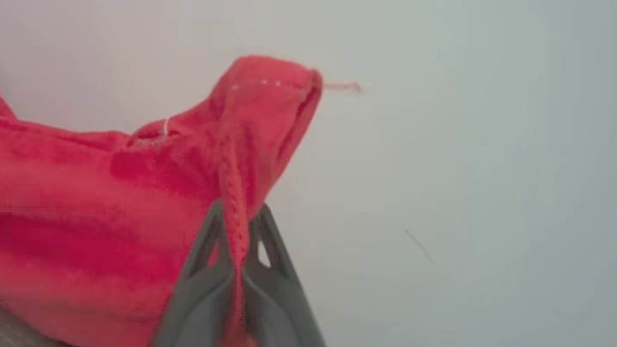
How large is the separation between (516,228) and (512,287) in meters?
0.038

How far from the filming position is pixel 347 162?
226mm

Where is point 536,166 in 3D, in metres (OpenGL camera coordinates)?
(0.100, 0.004, -0.207)

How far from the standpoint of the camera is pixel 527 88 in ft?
0.623

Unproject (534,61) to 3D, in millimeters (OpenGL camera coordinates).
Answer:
(90, 46, -184)

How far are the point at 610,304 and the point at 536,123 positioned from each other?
0.106 meters

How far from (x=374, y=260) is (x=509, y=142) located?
0.101 meters

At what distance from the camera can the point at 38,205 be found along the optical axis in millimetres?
148

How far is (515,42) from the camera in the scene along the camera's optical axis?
0.596ft

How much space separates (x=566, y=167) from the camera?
0.205 metres

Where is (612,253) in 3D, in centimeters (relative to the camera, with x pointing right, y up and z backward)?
(13.8, -3.6, -22.2)

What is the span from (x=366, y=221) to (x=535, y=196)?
0.260ft

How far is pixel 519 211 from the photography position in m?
0.221

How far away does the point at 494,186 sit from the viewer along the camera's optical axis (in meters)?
0.216

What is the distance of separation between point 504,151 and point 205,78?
0.147 m

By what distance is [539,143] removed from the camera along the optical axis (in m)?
0.202

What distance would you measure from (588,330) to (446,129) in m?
0.135

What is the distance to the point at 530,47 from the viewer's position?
0.182 meters
